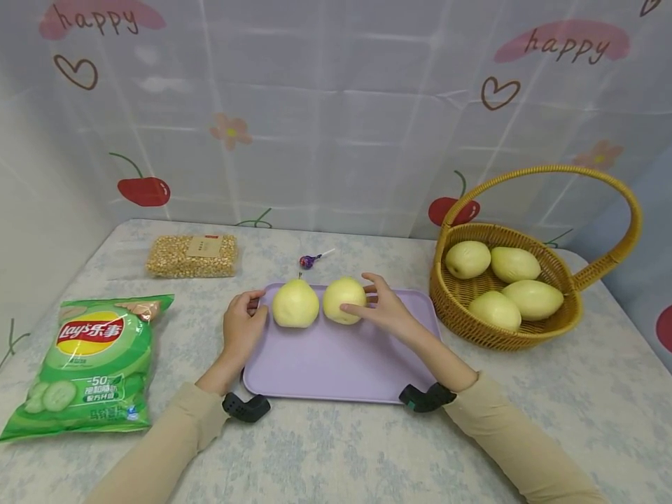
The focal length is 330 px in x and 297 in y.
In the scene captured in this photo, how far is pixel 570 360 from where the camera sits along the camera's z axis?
0.547 metres

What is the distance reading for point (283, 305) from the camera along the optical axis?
50.5 centimetres

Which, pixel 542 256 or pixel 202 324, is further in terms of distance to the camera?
pixel 542 256

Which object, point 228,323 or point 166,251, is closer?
point 228,323

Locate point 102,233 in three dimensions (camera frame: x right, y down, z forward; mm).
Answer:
(-473, -41, 647)

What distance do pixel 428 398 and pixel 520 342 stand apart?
171 millimetres

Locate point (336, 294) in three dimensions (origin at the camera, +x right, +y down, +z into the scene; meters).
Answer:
(-0.001, 0.076, 0.531)

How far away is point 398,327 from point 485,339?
16.7cm

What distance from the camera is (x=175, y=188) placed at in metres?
0.650

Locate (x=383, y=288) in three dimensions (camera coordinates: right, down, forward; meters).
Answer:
(0.071, 0.062, 0.509)

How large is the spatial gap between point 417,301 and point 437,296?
43mm

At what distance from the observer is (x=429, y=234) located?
0.726m

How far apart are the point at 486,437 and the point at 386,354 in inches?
6.43

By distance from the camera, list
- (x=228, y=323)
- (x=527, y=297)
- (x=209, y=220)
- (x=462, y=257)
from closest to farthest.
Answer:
(x=228, y=323) < (x=527, y=297) < (x=462, y=257) < (x=209, y=220)

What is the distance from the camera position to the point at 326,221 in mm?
714

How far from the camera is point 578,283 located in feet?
1.820

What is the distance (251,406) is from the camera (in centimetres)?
41.9

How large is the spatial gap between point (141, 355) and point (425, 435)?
0.398 meters

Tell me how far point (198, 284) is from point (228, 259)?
7.6 cm

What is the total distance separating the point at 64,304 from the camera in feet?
1.644

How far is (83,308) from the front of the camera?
1.541ft

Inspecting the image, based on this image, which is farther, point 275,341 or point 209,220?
point 209,220

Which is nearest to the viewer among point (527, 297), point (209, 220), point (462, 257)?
point (527, 297)
